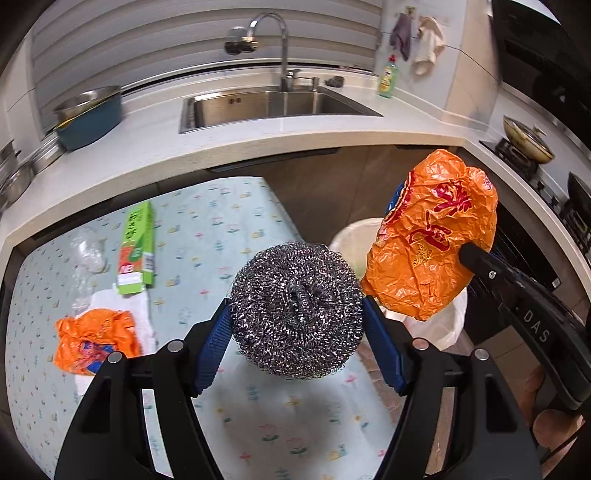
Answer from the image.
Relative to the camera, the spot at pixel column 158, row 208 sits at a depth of thirty-five centimetres.
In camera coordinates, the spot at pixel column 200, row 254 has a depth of twenty-nine centimetres.
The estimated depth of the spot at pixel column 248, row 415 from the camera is seventeen centimetres.
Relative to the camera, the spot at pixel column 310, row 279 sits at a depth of eleven centimetres.
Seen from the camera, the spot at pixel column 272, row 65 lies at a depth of seventy-six centimetres.
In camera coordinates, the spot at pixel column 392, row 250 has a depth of sixteen centimetres.
